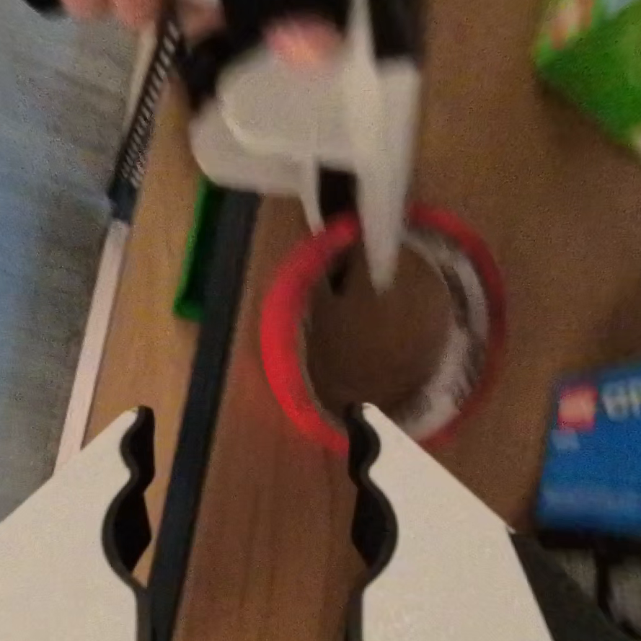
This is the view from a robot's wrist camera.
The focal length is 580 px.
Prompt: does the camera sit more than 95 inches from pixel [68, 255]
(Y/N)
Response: N.

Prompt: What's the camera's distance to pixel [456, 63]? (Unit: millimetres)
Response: 320 millimetres.

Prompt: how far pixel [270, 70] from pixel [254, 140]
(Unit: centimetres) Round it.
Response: Close to 2 centimetres.

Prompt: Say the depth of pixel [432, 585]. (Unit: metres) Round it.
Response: It's roughly 0.08 metres from the lens.

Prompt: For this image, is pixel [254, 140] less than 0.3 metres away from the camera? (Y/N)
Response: Y.

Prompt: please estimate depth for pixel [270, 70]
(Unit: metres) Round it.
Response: Estimated at 0.19 metres.

